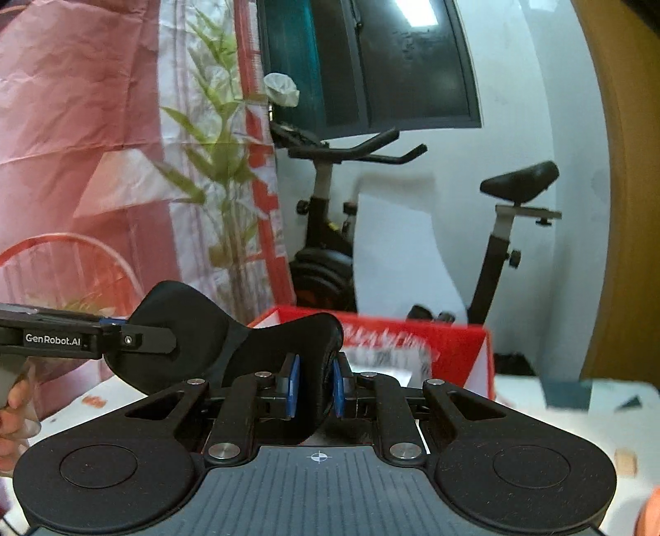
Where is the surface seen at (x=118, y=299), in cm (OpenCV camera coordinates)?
(-39.1, 2.2, 51.6)

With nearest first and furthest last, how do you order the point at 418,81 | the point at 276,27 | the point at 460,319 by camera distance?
the point at 460,319 → the point at 418,81 → the point at 276,27

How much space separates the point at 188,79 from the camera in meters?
0.567

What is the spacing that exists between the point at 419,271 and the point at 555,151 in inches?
26.73

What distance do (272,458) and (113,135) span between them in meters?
0.640

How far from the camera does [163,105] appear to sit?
1.740ft

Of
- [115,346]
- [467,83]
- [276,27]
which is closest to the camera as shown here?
[115,346]

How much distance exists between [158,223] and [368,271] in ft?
1.986

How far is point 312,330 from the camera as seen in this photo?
161mm

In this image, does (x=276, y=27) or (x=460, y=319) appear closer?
(x=460, y=319)

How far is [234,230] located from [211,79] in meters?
0.418

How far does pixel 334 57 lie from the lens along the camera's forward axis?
1.161m

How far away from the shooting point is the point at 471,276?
1037 mm

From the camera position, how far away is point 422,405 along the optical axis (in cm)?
9.1

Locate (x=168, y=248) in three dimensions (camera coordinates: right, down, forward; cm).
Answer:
(-32.2, -8.6, 61.4)

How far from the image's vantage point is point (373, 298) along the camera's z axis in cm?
89.5

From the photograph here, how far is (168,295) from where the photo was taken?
21.1 centimetres

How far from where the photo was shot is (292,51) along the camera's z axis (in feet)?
4.152

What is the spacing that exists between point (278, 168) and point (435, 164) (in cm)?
65.5

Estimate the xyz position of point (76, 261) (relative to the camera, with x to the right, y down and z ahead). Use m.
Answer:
(-0.431, -0.048, 0.428)

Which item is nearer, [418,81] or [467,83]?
[467,83]

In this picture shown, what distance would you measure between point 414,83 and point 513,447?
1366mm

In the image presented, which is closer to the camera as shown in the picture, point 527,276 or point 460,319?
point 460,319
